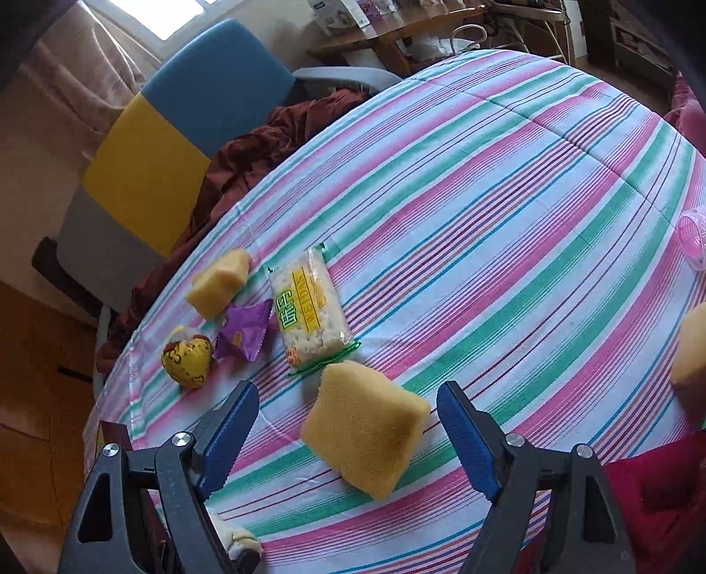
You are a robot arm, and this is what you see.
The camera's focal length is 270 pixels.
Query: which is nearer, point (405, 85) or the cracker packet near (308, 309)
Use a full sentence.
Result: From the camera's viewpoint, the closer of point (405, 85) and the cracker packet near (308, 309) is the cracker packet near (308, 309).
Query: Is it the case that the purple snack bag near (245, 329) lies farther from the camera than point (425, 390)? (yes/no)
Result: Yes
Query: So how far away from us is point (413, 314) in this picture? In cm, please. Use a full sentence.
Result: The scene depth at point (413, 314) is 17.7 centimetres.
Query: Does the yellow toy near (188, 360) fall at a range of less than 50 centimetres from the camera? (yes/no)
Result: Yes
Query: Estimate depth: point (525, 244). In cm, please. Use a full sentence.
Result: The estimated depth of point (525, 244) from the camera is 15.3 centimetres.
